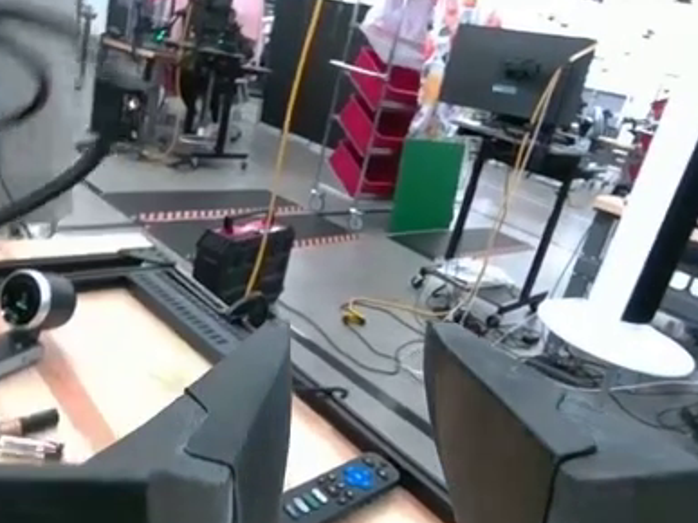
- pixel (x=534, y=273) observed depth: 3465 millimetres.
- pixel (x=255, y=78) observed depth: 5318 millimetres.
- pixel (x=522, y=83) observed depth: 2969 millimetres.
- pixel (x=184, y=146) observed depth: 5203 millimetres.
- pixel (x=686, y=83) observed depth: 1502 millimetres.
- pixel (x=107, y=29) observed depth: 5020 millimetres.
